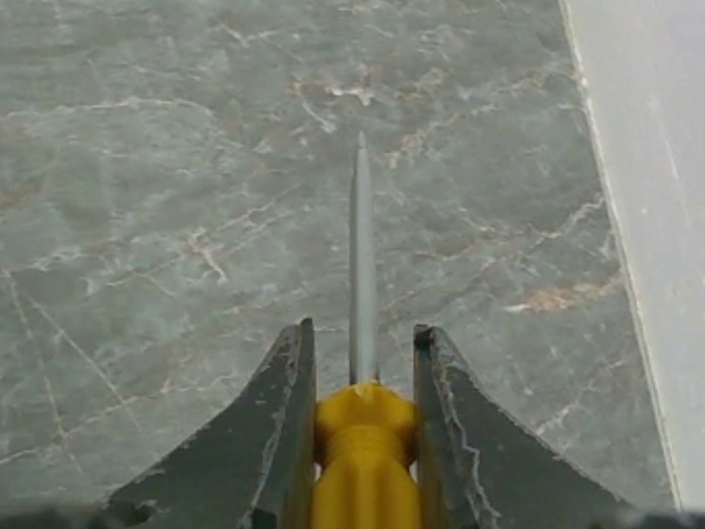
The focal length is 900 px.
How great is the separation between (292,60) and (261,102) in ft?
0.09

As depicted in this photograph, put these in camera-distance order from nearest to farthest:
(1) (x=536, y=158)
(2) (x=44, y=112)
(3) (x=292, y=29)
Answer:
(2) (x=44, y=112), (3) (x=292, y=29), (1) (x=536, y=158)

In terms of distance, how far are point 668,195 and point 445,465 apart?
388 mm

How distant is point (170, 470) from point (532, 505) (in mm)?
35

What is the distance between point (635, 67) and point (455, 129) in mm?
126

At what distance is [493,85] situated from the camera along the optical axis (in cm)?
43.2

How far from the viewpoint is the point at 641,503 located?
0.38 meters

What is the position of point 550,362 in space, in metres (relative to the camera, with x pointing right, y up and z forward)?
(0.087, -0.042, 0.386)

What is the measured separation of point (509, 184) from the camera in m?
0.41

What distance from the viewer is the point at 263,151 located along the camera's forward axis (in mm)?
368

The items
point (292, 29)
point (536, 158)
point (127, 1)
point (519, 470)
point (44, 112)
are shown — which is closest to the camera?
point (519, 470)

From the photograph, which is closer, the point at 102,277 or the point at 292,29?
the point at 102,277

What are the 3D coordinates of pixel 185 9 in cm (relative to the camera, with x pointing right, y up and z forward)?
(-7.1, 10.8, 37.9)

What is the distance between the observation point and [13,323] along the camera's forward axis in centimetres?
30.5

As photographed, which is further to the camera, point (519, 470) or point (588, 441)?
point (588, 441)

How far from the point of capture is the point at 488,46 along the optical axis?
0.44 meters

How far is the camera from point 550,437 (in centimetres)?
37.2

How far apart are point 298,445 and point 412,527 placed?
18 mm

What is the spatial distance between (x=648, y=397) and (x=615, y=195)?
10.4cm

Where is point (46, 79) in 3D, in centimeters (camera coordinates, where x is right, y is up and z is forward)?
(-11.6, 7.1, 34.2)

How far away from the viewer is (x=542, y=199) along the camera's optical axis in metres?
0.42

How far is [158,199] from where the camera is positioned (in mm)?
342

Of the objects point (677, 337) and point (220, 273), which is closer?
point (220, 273)
